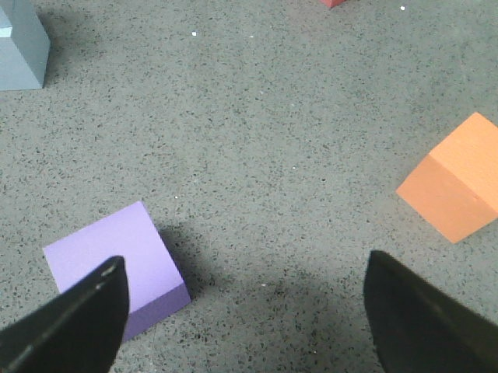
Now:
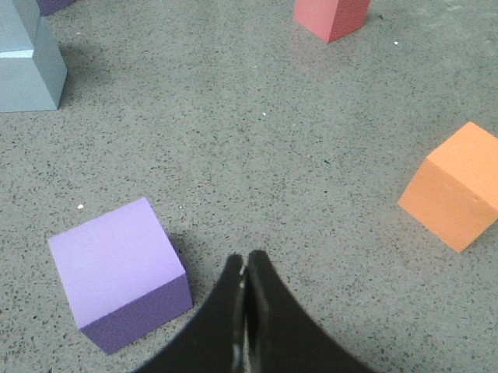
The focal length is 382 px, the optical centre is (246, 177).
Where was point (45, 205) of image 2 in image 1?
[37, 196]
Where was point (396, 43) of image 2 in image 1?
[403, 8]
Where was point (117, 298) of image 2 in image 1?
hidden
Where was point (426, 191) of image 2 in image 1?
[425, 184]
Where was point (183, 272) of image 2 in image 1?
[181, 281]
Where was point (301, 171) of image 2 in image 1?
[299, 157]
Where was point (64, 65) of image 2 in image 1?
[46, 37]
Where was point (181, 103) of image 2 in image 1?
[174, 80]
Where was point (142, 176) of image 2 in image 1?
[135, 164]
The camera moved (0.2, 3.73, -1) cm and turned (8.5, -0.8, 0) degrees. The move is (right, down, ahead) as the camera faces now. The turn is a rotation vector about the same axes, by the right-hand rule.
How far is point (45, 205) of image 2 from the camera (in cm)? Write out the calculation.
Same point in image 1: (37, 196)
Lens distortion: small
With the camera's turn undone = (37, 196) rotated by (-8.5, 0.8, 0) degrees = (40, 253)
Shift in y = 253 - 205 = 48 px
Pixels from centre = 253 - 177 = 76 px
Depth = (focal length · move down - pixels from centre · move ahead) / shift = (382 · 3.73 - 76 · (-1)) / 48 = (1424.86 - (-76)) / 48 = 1500.86 / 48 = 31.3 cm
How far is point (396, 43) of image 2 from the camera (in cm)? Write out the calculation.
Same point in image 1: (403, 8)
Lens distortion: small
With the camera's turn undone = (403, 8) rotated by (-8.5, 0.8, 0) degrees = (401, 71)
Shift in y = 71 - 43 = 28 px
Pixels from centre = 71 - 177 = -106 px
Depth = (focal length · move down - pixels from centre · move ahead) / shift = (382 · 3.73 - (-106) · (-1)) / 28 = (1424.86 - 106) / 28 = 1318.86 / 28 = 47.1 cm
